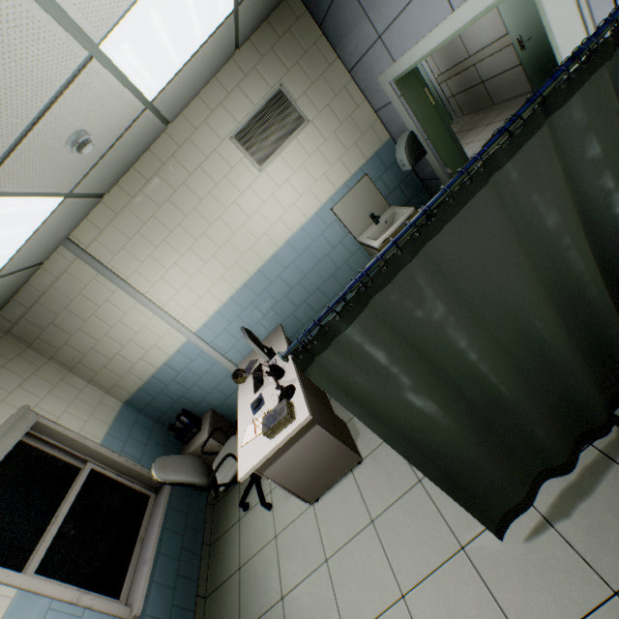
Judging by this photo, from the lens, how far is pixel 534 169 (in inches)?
43.9

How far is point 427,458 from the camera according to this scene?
1397 millimetres

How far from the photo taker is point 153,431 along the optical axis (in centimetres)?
416

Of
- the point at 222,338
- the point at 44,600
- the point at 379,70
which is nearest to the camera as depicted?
the point at 44,600

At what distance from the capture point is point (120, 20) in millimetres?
1550

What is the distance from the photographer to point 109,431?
144 inches

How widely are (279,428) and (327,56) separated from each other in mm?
3768

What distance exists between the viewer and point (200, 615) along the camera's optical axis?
2928 mm

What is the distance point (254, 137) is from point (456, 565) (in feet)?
13.3

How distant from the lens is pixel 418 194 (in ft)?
13.1

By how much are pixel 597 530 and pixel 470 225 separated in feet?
5.85

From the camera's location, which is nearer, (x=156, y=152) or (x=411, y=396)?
(x=411, y=396)

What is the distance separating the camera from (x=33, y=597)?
2.20 m

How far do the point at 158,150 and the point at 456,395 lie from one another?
3.58 m

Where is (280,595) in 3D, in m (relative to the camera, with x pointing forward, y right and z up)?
(2.57, -0.24, -2.37)

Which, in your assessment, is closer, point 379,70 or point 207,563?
point 379,70

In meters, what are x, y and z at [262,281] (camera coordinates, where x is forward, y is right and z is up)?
(3.96, -0.60, 0.35)

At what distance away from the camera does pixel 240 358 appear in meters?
4.26

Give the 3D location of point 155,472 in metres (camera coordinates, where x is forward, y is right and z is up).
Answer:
(2.95, -1.47, -1.55)

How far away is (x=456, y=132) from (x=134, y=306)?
7.53 m

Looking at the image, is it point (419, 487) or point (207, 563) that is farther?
point (207, 563)

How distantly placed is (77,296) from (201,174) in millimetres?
2004

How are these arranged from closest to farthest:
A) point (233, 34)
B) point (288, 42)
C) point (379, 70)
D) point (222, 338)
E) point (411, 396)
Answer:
point (411, 396) → point (233, 34) → point (379, 70) → point (288, 42) → point (222, 338)
